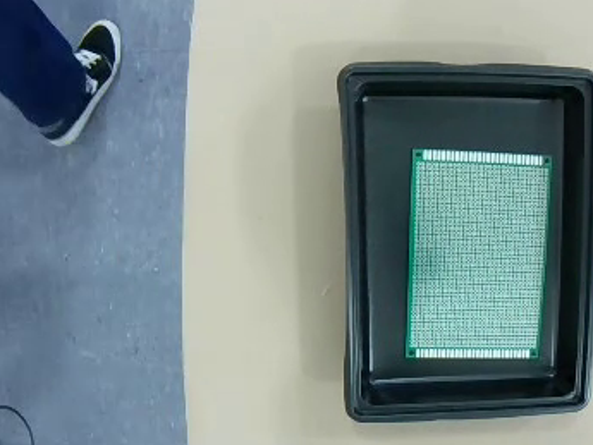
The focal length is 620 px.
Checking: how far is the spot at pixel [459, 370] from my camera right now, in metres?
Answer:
0.344 m.
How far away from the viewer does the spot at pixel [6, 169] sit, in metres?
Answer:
1.285 m.
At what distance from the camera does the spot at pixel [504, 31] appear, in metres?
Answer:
0.327 m.
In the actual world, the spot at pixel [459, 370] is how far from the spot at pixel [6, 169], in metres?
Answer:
1.221 m.
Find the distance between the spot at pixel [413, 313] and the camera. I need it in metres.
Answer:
0.344 m.
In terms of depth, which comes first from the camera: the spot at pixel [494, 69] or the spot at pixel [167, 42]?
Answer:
The spot at pixel [494, 69].
